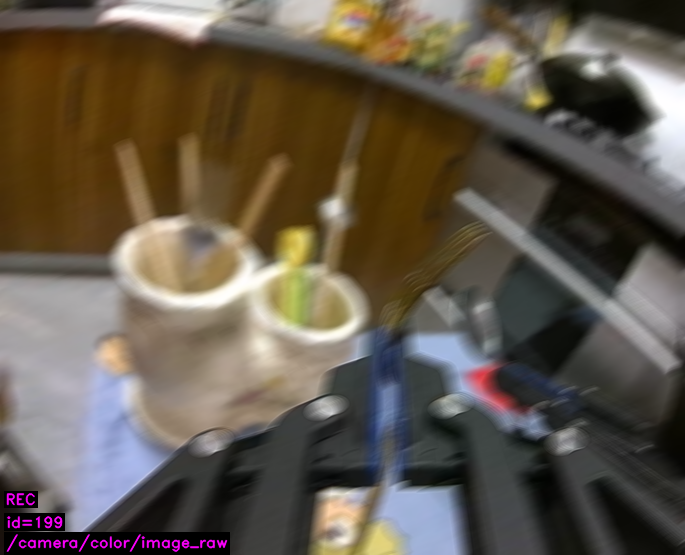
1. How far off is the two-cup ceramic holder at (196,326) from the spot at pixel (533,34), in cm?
About 142 cm.
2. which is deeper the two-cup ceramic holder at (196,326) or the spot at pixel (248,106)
The spot at pixel (248,106).
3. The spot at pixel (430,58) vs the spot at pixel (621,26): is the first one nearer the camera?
No.
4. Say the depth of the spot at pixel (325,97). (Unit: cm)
About 98 cm.
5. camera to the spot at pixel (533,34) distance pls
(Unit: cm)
About 99 cm.
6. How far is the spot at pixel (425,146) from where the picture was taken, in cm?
About 81 cm.
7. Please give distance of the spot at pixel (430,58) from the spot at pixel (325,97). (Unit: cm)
About 53 cm.
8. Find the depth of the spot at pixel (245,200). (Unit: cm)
About 109 cm.
